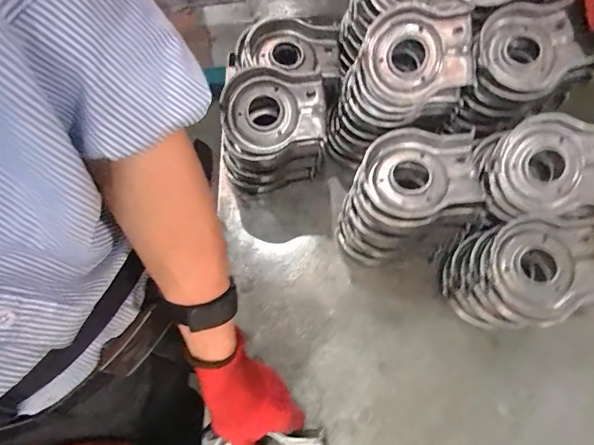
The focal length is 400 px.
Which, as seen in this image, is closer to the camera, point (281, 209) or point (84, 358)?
point (84, 358)

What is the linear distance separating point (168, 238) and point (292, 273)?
254 millimetres

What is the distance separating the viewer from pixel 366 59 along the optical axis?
1.531ft

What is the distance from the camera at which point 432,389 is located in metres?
0.459

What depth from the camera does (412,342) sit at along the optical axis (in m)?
0.484

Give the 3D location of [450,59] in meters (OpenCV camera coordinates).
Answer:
(0.180, -0.191, 0.460)

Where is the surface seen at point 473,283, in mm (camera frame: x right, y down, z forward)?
(197, 69, 440)

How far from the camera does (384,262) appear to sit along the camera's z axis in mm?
518

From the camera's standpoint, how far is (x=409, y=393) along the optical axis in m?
0.457

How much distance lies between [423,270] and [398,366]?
0.407 feet

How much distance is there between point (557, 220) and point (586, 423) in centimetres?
23.0

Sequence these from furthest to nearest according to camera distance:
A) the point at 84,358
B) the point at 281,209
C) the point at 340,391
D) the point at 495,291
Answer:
the point at 281,209, the point at 340,391, the point at 495,291, the point at 84,358

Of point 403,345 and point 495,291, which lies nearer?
point 495,291

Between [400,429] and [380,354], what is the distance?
8.1cm

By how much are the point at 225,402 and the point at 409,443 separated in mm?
216

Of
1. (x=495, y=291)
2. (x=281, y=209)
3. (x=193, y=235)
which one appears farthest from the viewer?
(x=281, y=209)

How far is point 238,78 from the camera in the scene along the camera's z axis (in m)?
0.474

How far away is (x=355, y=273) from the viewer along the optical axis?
520 millimetres

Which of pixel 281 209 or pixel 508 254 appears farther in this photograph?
pixel 281 209

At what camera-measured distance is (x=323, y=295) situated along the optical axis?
0.503 meters

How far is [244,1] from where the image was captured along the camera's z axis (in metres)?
1.670

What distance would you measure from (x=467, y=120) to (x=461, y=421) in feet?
1.193

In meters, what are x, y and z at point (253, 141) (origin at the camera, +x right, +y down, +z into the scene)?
(-0.052, -0.099, 0.484)
